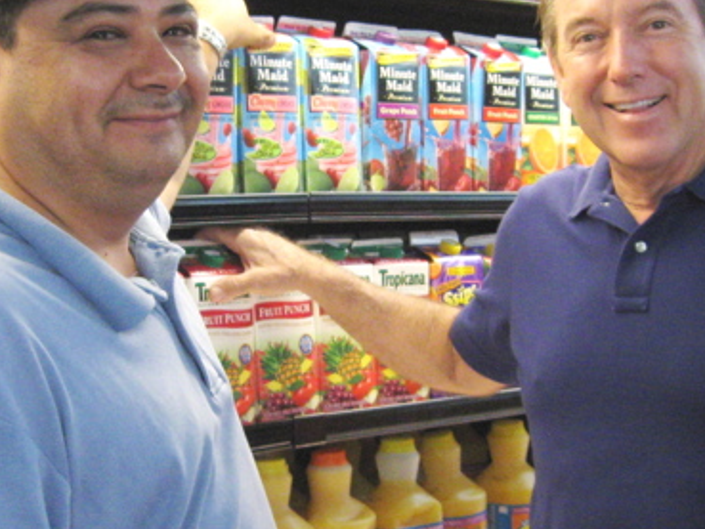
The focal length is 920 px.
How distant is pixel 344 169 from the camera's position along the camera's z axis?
205cm

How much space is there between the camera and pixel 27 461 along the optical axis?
0.85 metres

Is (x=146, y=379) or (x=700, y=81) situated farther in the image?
(x=700, y=81)

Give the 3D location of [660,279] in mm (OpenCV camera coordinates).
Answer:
(482, 24, 1432)

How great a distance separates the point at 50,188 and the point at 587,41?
936 millimetres

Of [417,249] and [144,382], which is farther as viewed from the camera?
[417,249]

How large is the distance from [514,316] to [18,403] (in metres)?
0.99

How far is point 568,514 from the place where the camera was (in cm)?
148

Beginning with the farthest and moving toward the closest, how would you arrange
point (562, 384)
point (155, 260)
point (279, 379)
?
point (279, 379) → point (562, 384) → point (155, 260)

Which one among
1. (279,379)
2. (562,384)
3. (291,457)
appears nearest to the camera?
(562,384)

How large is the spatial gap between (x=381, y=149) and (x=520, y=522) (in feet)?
3.20

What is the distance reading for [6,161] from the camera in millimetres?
1102

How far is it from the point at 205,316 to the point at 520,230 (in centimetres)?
67

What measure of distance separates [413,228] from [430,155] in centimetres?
41

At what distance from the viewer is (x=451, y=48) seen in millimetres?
2229

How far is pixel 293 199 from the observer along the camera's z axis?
1945 mm

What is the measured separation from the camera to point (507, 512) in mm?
2280

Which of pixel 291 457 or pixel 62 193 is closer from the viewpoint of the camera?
pixel 62 193

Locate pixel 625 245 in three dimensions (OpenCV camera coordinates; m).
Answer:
(0.44, -0.03, 1.48)

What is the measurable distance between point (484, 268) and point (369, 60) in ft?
1.90

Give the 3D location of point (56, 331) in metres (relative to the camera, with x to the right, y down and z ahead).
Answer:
(-0.30, 0.07, 0.95)

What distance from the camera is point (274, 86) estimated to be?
6.45ft

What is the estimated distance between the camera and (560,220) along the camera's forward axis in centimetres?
163
